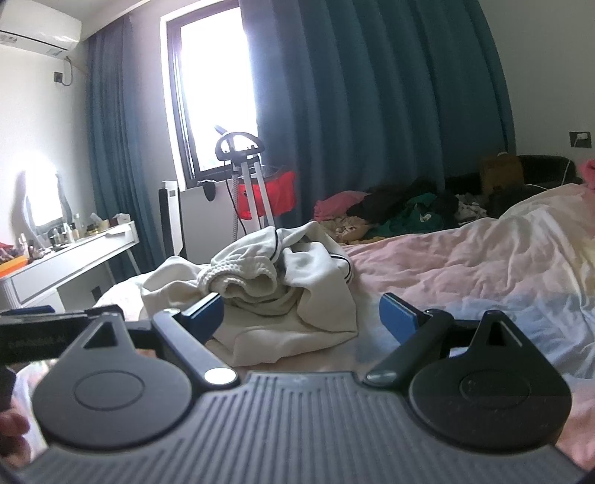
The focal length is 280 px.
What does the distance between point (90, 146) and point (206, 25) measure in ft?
4.774

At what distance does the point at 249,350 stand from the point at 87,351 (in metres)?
0.298

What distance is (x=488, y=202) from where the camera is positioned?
1266mm

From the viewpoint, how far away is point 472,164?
155.1 cm

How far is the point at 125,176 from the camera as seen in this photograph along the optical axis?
1.910m

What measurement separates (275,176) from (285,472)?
1.439 meters

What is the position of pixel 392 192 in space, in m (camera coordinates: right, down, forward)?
(0.491, -0.251, 1.459)

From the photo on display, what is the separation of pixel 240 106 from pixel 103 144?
50.54 inches

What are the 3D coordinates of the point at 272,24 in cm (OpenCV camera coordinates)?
(-21.4, -147.5, 148.4)

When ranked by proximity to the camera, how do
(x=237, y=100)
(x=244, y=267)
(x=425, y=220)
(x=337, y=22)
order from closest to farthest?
(x=244, y=267)
(x=425, y=220)
(x=337, y=22)
(x=237, y=100)

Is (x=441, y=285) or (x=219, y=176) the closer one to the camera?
(x=441, y=285)

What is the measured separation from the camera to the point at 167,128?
6.091 feet

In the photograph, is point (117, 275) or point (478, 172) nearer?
point (478, 172)

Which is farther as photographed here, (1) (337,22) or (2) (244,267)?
(1) (337,22)

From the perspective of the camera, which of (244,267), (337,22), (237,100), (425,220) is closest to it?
(244,267)

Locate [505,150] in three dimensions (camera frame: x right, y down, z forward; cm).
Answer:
(141.9, -60.9, 148.9)

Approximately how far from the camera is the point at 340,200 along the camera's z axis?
157.5 centimetres

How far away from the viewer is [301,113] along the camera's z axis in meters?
1.635

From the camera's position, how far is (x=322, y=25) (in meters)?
1.452

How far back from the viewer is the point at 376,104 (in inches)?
60.88

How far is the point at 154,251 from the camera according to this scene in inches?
75.75

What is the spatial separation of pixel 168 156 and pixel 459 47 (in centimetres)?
232.1

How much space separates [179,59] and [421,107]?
1.894 meters
